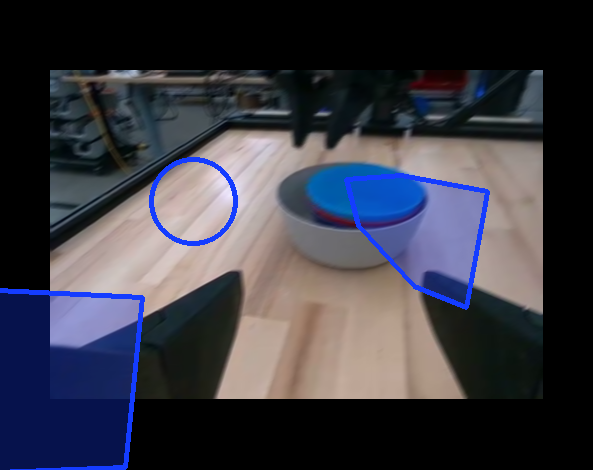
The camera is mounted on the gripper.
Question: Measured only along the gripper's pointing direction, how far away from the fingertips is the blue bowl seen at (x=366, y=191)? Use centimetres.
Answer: 24.9 centimetres

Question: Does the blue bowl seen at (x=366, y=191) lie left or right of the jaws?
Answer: right

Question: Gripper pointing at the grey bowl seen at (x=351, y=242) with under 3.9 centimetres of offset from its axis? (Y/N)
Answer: N

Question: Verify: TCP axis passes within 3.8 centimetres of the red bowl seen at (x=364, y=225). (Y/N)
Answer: N

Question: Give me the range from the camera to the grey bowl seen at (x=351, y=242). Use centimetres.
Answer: 27.9 centimetres

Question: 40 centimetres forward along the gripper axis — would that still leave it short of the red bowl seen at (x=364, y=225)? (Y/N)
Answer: N

